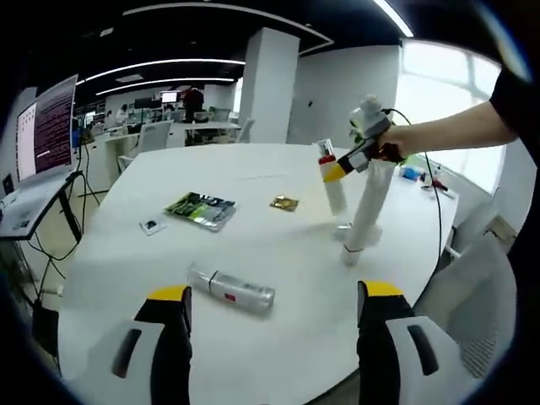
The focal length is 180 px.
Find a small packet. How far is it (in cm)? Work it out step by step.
Location: (283, 202)
Endpoints: (274, 200), (296, 206)
Size in the image = √((296 - 274)² + (206 - 200)²) = 23 px
True size ≈ 6.0 cm
Depth = focal length · true size / size in the image = 180 · 6.0 / 23 = 47.0 cm
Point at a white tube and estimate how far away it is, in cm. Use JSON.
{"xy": [380, 170], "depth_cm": 21.4}
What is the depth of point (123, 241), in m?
0.26
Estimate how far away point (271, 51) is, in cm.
224.1
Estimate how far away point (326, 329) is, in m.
0.18
